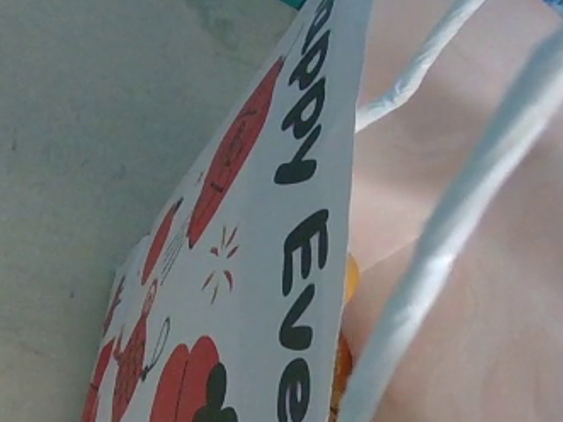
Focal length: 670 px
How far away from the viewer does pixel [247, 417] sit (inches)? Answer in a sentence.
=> The camera sees pixel [247, 417] at a depth of 4.6 in.
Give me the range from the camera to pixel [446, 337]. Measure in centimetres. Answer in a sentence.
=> Pixel [446, 337] has a depth from the camera of 25.8 cm.
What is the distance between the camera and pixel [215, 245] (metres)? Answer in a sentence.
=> The z-distance from the camera to pixel [215, 245] is 0.171 m.
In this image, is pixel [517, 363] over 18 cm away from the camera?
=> yes
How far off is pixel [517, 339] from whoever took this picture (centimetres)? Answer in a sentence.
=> Pixel [517, 339] is at a depth of 22.8 cm.
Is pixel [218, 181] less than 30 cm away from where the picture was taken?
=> yes
